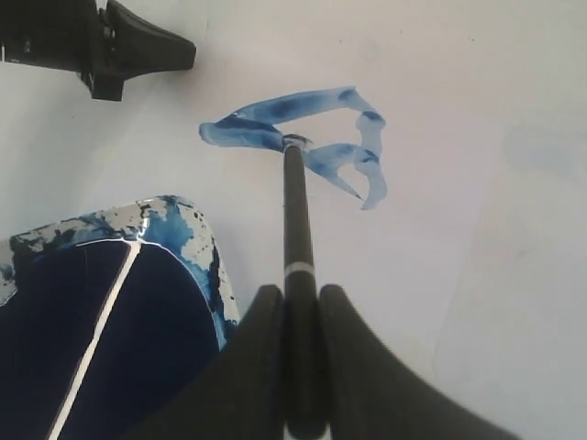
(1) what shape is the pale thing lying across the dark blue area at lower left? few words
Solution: long, thin and straight
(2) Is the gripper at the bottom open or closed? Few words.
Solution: closed on a dark handle
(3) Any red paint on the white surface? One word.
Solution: No
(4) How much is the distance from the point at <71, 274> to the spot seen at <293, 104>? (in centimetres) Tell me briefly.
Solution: It's about 22.8cm.
